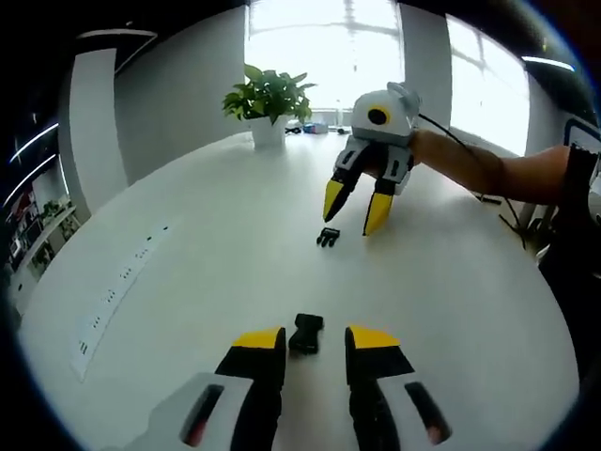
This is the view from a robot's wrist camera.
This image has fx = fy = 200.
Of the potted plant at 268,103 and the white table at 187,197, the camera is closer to the white table.
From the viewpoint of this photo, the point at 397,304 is 149 mm away.
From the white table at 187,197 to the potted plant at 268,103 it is 469 mm.
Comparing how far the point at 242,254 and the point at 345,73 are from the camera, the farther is the point at 345,73.
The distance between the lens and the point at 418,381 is 50 mm.
